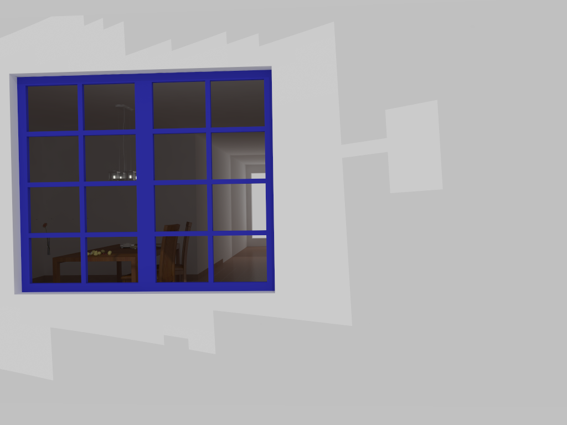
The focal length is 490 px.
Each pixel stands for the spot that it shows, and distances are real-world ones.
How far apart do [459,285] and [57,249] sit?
743cm

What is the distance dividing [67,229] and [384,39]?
713 cm

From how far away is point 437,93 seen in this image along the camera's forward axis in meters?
3.03

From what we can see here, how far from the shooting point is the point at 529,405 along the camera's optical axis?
3.03m

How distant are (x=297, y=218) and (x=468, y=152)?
1.13 metres

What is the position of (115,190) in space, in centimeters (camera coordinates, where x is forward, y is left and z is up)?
(845, 289, 39)

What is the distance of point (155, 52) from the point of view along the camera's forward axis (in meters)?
3.12

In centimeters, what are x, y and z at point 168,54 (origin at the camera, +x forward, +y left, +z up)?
(311, 73, 100)

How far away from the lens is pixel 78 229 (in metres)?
8.49

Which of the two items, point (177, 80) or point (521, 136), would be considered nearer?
point (521, 136)

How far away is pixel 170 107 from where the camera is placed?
6113mm

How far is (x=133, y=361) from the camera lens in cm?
316

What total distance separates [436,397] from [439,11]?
7.82 feet

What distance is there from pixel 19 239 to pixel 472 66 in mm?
3116

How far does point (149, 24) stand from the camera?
3116 millimetres

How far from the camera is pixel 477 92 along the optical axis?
3.01 metres

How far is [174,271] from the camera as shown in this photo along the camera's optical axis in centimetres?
581

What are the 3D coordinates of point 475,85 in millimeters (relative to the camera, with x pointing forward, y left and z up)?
(3015, -1178, 780)

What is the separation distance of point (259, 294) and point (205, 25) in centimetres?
174
